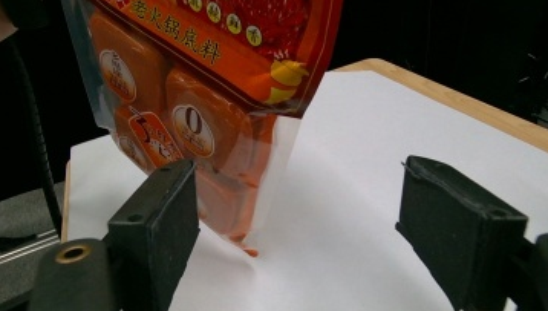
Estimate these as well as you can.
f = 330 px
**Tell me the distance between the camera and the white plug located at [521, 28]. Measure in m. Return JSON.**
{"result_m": null}

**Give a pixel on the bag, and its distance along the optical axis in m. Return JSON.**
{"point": [201, 88], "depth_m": 0.160}

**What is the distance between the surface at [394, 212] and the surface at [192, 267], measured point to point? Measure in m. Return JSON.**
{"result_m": 0.200}

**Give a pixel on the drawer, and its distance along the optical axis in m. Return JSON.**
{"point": null, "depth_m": null}

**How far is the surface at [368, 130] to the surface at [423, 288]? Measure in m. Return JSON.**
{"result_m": 0.228}

